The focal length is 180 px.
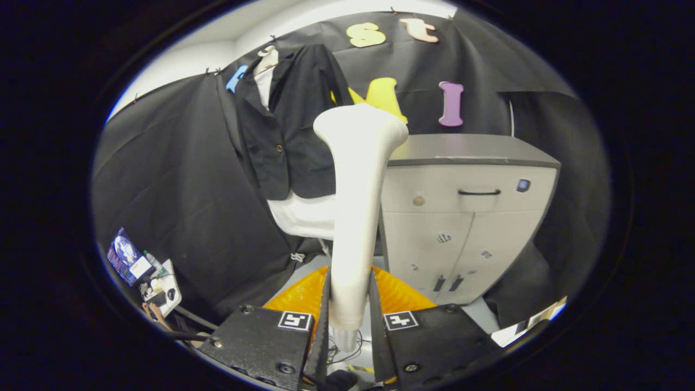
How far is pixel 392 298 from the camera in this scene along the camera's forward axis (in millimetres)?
89

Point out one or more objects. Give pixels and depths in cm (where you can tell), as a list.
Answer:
- white shirt (304, 214): 56.1 cm
- black jacket (291, 125): 45.4 cm
- white garment steamer (356, 206)
- grey-topped cabinet (467, 216): 37.7 cm

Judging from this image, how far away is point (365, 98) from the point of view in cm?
74.8

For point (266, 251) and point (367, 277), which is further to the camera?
point (266, 251)

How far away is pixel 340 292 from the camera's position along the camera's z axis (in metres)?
0.110

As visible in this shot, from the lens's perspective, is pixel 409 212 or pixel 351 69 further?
pixel 351 69

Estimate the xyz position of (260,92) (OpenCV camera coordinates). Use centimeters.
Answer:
(-31.5, -41.3, 42.3)

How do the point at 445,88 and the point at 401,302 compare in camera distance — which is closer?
the point at 401,302

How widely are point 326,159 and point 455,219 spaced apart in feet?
1.274

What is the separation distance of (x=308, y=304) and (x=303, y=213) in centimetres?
50.1

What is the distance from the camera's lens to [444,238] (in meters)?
0.435

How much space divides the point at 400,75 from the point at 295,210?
0.860 m

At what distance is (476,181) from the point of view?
1.052 ft

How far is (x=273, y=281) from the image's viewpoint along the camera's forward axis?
132.6 centimetres

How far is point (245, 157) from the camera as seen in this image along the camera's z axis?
625 mm

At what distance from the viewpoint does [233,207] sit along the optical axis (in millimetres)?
1094

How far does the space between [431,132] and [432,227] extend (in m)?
0.613

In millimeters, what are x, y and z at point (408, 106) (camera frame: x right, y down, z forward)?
(274, -518, 720)
